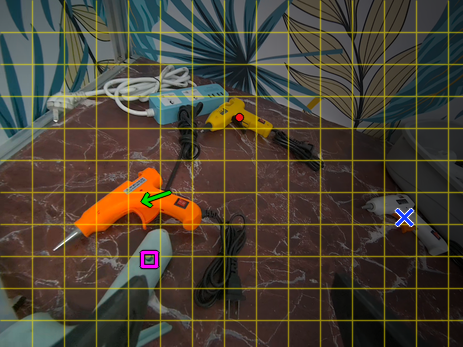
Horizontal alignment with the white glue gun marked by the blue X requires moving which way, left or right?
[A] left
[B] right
B

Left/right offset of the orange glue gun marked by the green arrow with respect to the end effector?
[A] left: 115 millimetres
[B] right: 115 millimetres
A

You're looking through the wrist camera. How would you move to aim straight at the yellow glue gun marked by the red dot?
left: 0 millimetres and up: 1 millimetre

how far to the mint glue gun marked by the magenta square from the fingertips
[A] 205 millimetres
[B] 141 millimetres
B

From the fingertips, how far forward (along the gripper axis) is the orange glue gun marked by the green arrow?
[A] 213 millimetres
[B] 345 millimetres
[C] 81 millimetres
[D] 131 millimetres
D

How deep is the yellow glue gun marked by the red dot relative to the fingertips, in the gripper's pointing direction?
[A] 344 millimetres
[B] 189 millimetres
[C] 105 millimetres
A

